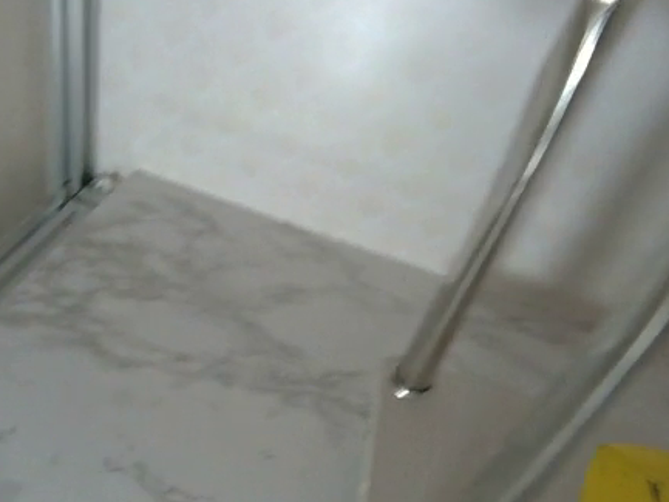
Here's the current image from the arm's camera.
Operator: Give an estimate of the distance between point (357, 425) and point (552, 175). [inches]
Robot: 11.0 in
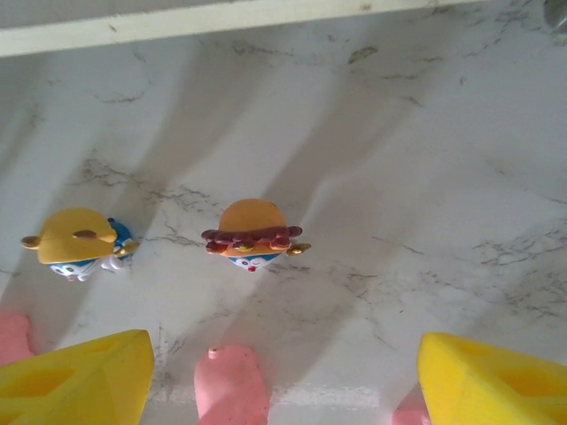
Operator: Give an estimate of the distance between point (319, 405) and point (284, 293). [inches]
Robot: 2.2 in
